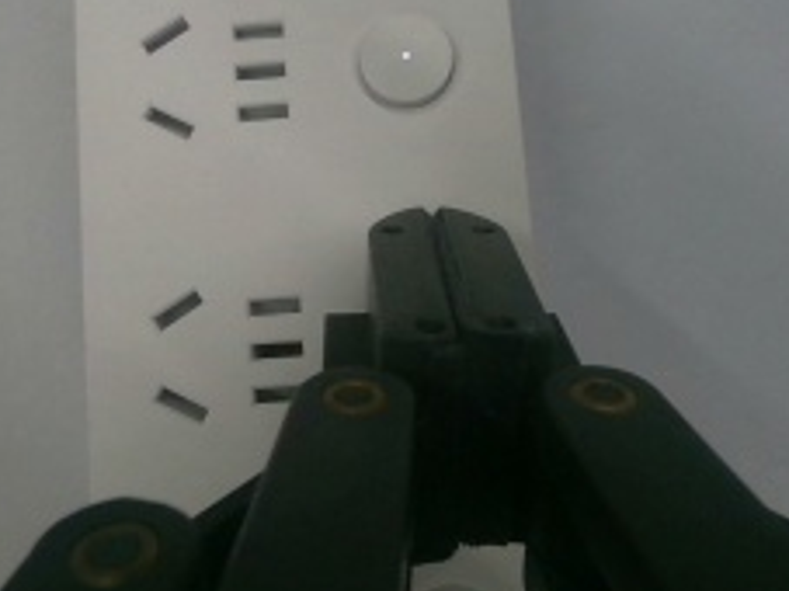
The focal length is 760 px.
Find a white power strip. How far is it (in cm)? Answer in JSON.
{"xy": [300, 67], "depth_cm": 11.3}
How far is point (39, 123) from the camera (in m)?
0.15
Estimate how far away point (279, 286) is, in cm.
10.9
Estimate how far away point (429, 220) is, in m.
0.10
